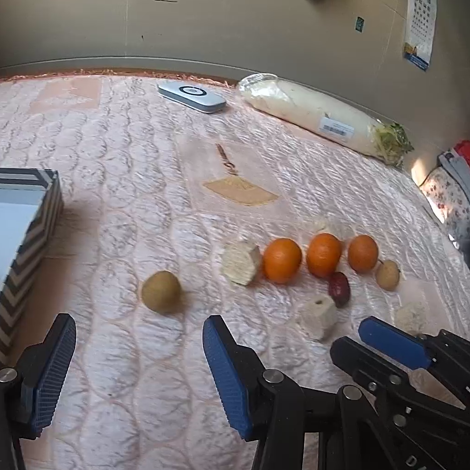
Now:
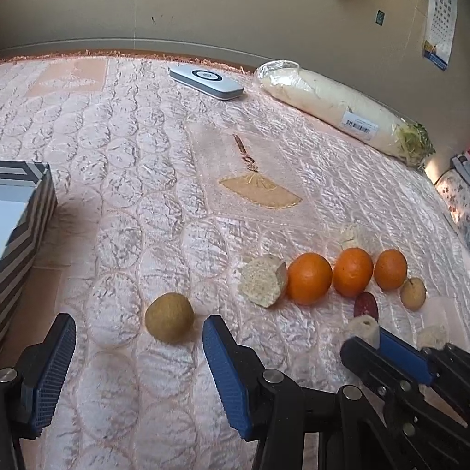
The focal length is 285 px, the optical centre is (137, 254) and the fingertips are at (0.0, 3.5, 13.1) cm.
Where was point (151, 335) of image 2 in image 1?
[147, 307]
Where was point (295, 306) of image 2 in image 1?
[272, 285]
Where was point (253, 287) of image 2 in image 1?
[232, 268]
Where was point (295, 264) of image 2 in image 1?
[269, 248]
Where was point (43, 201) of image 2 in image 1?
[53, 202]
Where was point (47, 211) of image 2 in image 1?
[56, 211]
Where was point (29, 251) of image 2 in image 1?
[42, 242]
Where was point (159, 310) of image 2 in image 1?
[151, 284]
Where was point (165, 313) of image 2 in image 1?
[157, 287]
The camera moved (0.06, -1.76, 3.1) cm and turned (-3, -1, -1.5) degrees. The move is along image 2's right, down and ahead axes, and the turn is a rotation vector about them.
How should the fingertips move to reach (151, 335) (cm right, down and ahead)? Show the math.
In image 1: (147, 307)
Lens distortion: small
Without the rotation = (147, 307) rotated by (3, 1, 1.5) degrees = (151, 292)
Disparity in y = 292 − 335 = -43 px
Pixels from centre = 292 − 254 = 38 px
Depth = (focal length × move down − pixels from centre × move ahead) / disparity = (285 × (-1.76) − 38 × 3.1) / (-43) = (-501.6 − 117.8) / (-43) = -619.4 / (-43) = 14.4 cm
Right of the camera = (x − centre x) × depth / focal length = (151 − 137) × 14.4 / 285 = 0.7 cm
Down from the camera = (y − centre y) × depth / focal length = (335 − 254) × 14.4 / 285 = 4.1 cm
Offset = (right, down, depth) − fingertips = (0.7, 4.1, 14.4) − (0.0, 3.5, 13.1) = (0.7, 0.6, 1.3) cm
Would the fingertips close on that exact spot? maybe
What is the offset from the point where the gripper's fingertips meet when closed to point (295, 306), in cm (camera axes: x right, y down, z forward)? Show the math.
In image 1: (272, 285)
Lens distortion: too large to triangulate
Depth by eye ≈ 15.7 cm
Right of the camera ≈ 9.9 cm
Down from the camera ≈ 3.3 cm
Offset = (right, down, depth) − fingertips = (9.9, 3.3, 15.7) − (0.0, 3.5, 13.1) = (9.9, -0.2, 2.6) cm
Would the fingertips close on that exact spot? no
